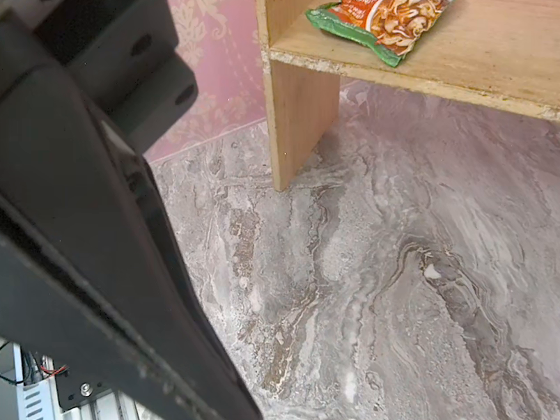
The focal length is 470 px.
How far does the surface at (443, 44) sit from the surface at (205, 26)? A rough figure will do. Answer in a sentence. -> I get 38 cm.
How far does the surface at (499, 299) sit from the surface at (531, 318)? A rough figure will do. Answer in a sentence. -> I get 4 cm.
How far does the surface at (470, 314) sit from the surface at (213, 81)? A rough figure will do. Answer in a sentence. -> I get 53 cm.
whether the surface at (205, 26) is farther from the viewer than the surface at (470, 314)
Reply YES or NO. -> YES
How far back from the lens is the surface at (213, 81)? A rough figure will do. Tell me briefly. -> Roughly 82 cm.
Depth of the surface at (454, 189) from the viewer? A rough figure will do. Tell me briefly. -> Looks like 69 cm.
